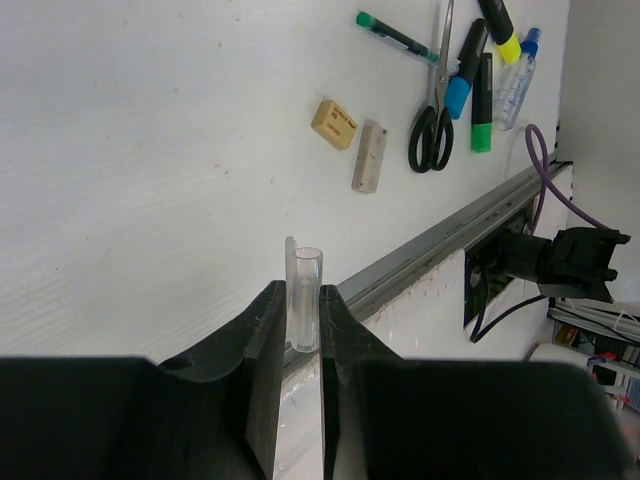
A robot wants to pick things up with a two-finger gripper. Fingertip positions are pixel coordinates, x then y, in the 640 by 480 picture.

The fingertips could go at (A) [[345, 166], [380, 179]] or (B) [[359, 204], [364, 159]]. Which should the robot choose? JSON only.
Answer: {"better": "A", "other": "finger_hits_object"}

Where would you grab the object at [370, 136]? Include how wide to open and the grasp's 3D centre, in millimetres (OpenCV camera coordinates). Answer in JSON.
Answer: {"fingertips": [[353, 209], [378, 109]], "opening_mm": 84, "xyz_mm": [42, -71, 324]}

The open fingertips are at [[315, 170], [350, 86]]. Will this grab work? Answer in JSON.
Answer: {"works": true}

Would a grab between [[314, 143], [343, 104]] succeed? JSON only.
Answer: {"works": true}

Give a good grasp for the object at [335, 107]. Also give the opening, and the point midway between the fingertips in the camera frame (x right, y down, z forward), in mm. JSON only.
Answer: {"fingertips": [[319, 152], [343, 100]], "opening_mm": 45, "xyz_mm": [11, -89, 289]}

